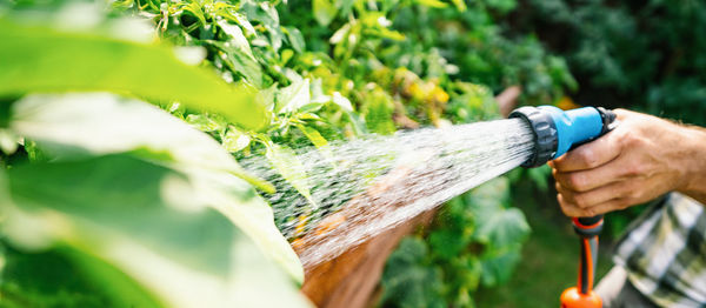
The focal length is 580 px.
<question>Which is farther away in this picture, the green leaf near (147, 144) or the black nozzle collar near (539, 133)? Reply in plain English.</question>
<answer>Checking the green leaf near (147, 144) against the black nozzle collar near (539, 133), the farther from the camera turns out to be the black nozzle collar.</answer>
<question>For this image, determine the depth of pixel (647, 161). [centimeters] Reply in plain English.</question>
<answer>Along the camera's viewing axis, pixel (647, 161) is 64.4 cm out.</answer>
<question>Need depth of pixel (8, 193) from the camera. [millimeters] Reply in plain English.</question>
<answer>In this image, the depth of pixel (8, 193) is roughly 245 mm.</answer>
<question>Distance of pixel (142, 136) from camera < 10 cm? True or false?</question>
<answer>false</answer>
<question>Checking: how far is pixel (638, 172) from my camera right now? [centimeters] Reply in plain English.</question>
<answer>From the viewpoint of this photo, pixel (638, 172) is 64.5 cm away.</answer>
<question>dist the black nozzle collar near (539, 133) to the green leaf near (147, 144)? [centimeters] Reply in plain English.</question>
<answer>The distance separating the black nozzle collar near (539, 133) and the green leaf near (147, 144) is roughly 40.2 cm.</answer>
